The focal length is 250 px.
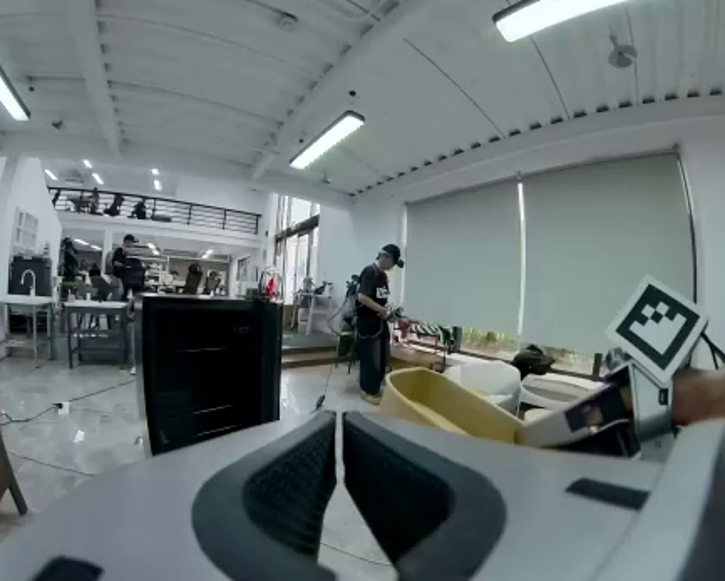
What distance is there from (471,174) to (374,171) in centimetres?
138.6

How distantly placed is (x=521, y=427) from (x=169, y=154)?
13.385 ft

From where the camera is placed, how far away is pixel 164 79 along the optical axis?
1429mm

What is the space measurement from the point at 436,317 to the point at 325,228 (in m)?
2.915

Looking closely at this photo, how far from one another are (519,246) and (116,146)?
4.855 meters

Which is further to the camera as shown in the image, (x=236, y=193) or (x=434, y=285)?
(x=236, y=193)

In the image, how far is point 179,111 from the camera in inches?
74.31

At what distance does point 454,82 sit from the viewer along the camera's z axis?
175.9 cm

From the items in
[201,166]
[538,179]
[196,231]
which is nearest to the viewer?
[538,179]

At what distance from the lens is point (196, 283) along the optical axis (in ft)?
11.262

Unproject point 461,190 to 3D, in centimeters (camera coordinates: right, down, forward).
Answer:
(133.4, -133.0, 318.9)

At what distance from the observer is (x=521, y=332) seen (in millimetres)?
2644

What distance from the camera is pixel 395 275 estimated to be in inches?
152.00

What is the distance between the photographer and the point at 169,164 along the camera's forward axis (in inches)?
101.78

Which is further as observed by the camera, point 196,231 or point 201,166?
point 196,231

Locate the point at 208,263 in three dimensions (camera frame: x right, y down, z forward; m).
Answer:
(-2.872, -0.513, 4.189)

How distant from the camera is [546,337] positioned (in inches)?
96.36

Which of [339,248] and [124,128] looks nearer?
[124,128]

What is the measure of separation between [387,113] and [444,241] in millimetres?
1811

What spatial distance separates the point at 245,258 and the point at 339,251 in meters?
1.821

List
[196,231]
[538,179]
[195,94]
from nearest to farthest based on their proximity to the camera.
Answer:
[195,94]
[538,179]
[196,231]

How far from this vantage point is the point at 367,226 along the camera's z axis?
4.270m

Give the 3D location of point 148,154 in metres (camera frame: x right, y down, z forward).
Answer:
(-2.744, -1.813, 2.371)
